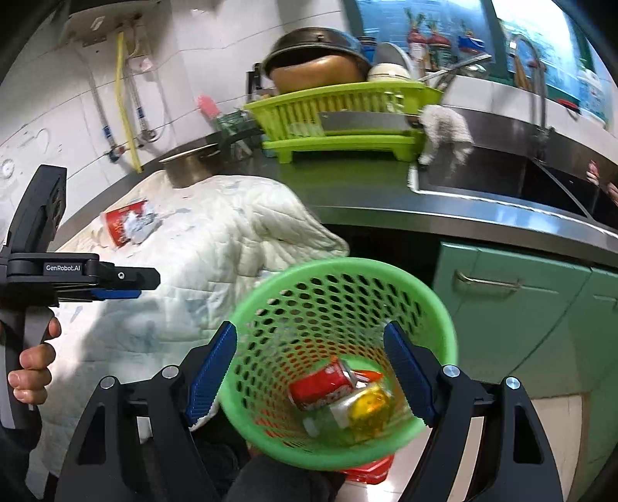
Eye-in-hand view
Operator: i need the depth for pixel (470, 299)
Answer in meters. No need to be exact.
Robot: 0.34 m
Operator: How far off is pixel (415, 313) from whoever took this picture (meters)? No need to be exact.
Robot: 0.28 m
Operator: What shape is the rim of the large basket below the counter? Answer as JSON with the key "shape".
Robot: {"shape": "round"}
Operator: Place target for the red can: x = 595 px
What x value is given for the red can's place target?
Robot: The place target's x value is 595 px.
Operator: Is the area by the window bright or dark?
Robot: The area by the window is bright, with daylight coming through the glass.
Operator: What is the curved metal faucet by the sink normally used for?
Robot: Supplying water for washing
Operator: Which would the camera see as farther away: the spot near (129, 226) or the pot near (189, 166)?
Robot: the pot
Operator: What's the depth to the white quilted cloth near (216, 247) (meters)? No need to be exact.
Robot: 0.34 m
